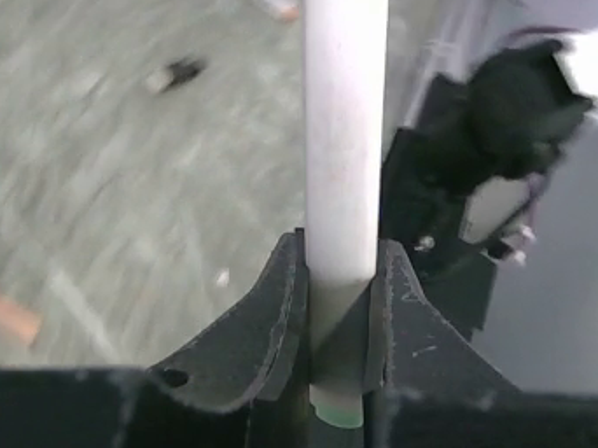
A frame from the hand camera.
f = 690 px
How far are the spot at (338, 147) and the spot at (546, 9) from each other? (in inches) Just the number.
28.7
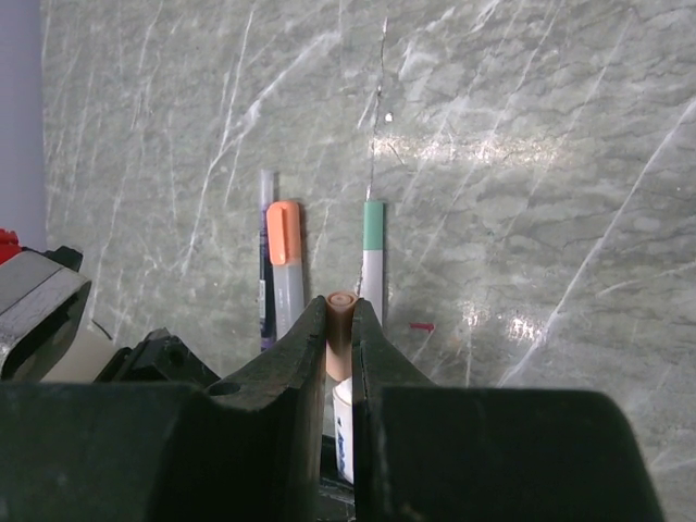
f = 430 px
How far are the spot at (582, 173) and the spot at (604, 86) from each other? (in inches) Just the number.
1.6
